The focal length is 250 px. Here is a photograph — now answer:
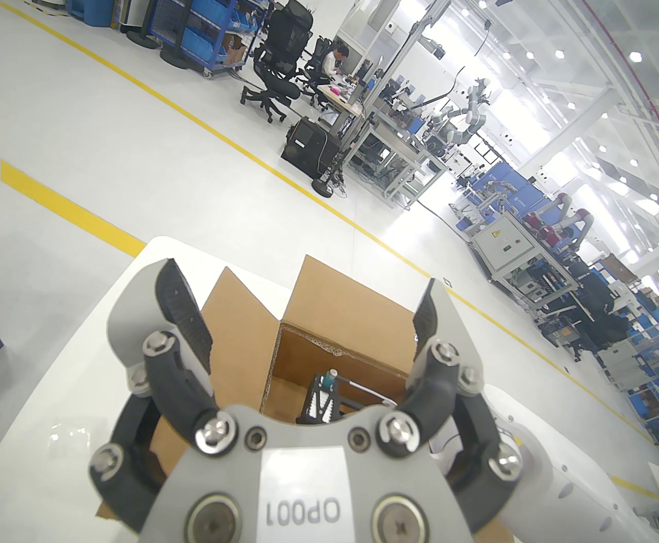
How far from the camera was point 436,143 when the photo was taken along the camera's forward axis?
4.014 meters

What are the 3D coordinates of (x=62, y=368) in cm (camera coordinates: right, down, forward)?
(-37.3, 13.8, 30.0)

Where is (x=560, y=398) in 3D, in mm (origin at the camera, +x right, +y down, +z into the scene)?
(2990, 1640, 3145)

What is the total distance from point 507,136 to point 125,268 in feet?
26.661

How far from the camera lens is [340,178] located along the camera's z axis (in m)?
3.211

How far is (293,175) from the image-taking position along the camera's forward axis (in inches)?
100.96

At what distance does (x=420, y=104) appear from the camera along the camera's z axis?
4111mm

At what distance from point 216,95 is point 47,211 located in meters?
2.479

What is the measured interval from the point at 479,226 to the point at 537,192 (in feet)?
4.865

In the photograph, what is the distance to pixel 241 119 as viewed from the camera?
268.6 centimetres

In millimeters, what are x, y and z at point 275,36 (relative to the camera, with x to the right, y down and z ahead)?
(-640, -2821, 2760)

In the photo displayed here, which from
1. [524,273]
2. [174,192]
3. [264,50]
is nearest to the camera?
[174,192]

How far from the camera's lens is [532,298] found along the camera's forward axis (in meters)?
4.536

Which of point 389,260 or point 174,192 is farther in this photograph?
point 389,260

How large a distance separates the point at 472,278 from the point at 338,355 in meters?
4.151

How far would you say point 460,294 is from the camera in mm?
3217

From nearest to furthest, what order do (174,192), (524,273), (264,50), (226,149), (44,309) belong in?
(44,309), (174,192), (226,149), (264,50), (524,273)

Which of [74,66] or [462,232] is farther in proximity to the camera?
[462,232]

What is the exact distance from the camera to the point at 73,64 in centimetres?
162.4

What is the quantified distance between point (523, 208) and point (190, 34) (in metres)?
6.311

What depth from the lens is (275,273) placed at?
162.2 centimetres

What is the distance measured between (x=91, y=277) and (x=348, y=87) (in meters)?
3.610
